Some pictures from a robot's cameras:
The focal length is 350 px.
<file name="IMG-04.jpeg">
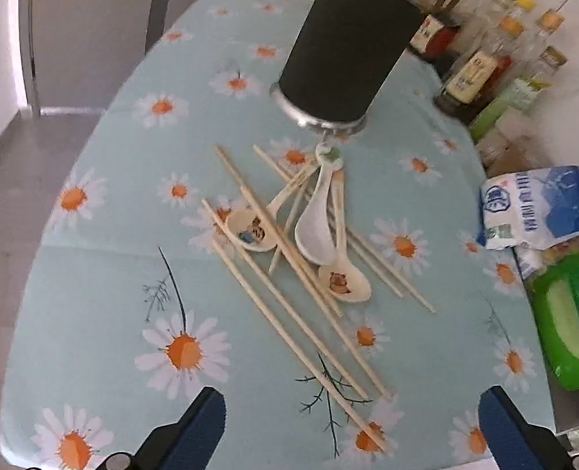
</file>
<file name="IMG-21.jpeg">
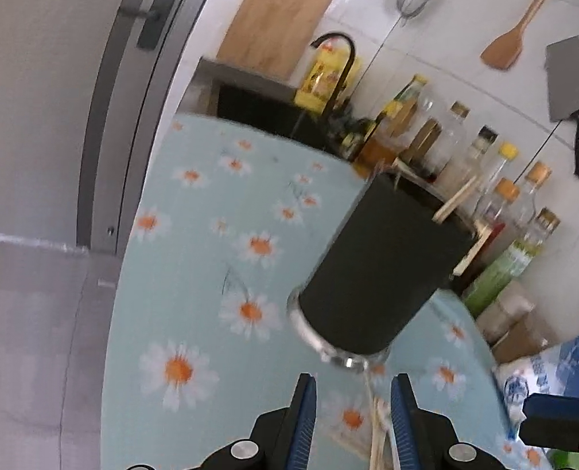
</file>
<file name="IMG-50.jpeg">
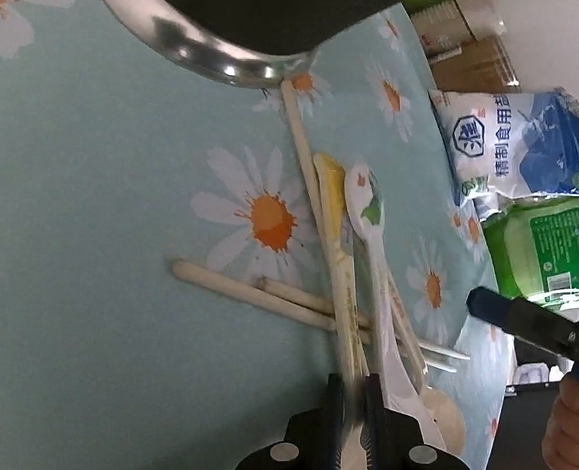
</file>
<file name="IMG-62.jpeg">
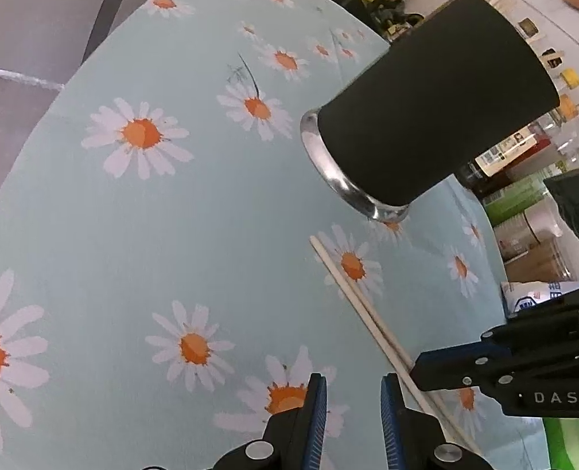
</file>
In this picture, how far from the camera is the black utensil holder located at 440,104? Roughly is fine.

19 cm

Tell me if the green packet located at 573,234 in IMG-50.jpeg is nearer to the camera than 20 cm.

no

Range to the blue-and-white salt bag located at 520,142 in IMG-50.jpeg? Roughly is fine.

28 cm

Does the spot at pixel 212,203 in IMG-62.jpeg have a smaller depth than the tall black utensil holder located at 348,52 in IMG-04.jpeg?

yes

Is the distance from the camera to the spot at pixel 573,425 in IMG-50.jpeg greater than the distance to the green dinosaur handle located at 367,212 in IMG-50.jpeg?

yes

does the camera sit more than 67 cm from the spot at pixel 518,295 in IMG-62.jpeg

no

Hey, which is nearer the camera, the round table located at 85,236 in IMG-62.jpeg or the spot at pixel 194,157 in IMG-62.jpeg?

the round table located at 85,236 in IMG-62.jpeg

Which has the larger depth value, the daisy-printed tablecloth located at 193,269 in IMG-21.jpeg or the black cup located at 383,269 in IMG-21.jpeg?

the daisy-printed tablecloth

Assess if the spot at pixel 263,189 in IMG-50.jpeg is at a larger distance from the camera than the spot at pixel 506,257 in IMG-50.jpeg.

no

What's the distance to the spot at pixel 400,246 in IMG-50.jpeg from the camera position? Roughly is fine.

18 cm

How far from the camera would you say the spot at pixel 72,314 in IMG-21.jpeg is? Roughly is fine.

115 cm

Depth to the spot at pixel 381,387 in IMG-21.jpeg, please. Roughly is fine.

30 cm

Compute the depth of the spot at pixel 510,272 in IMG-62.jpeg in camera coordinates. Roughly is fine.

37 cm

